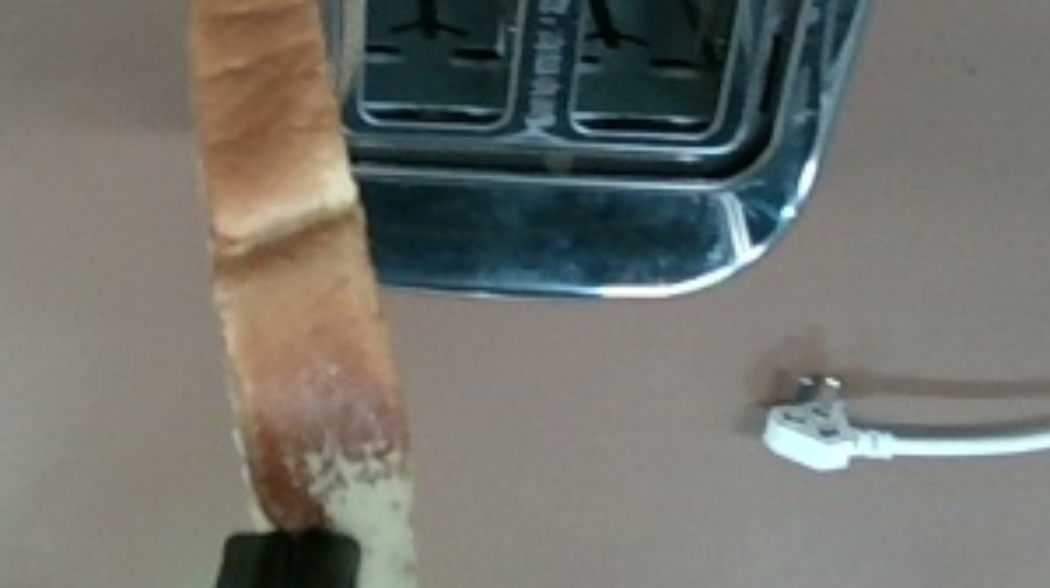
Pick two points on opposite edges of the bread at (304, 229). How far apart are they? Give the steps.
Actual size: about 1.9 cm
Endpoints: (210, 245), (362, 220)
Size in pixels = sqrt((362 - 210)^2 + (245 - 220)^2) = 154 px
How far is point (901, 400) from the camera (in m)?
0.607
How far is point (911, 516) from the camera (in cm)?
64.1
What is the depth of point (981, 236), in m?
0.563
